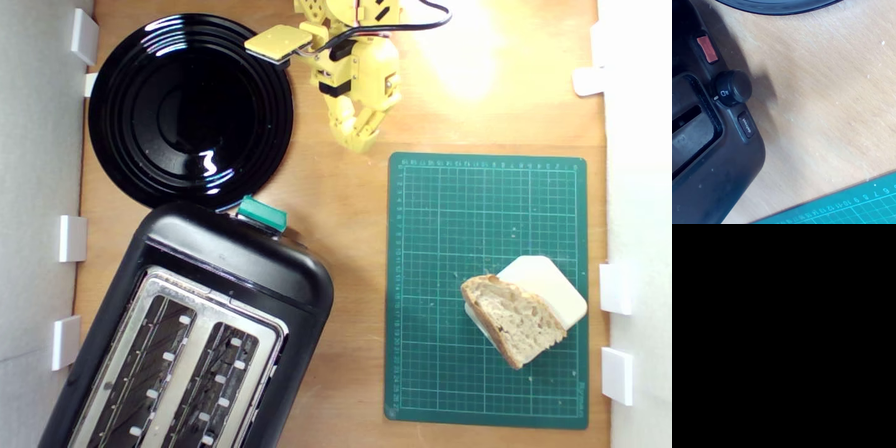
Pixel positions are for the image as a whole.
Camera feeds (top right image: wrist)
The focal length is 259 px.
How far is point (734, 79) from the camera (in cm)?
25.4
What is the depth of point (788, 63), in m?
0.302
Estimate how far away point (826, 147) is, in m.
0.333
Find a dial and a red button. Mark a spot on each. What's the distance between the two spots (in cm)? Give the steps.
Dial: at (733, 88), depth ≈ 25.1 cm
Red button: at (707, 49), depth ≈ 26.1 cm
Offset in the image plane ≈ 4.8 cm
Depth offset = 26.1 − 25.1 = 1.0 cm
Straight-line distance = √(offset in the image plane² + depth offset²) = √(4.8² + 1.0²) = 4.9 cm
